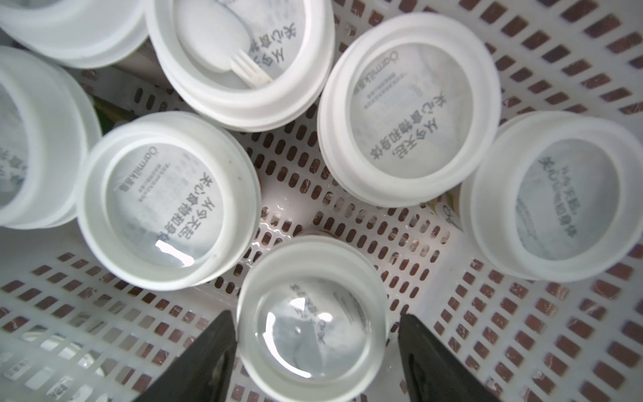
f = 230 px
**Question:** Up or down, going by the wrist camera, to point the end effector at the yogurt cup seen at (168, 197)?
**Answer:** Up.

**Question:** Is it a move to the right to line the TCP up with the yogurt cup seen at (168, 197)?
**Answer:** No.

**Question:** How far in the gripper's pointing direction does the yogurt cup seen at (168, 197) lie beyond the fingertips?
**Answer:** About 2.6 centimetres.

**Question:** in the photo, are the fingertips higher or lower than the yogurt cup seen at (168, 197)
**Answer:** Lower.

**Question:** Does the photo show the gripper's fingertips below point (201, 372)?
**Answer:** No.

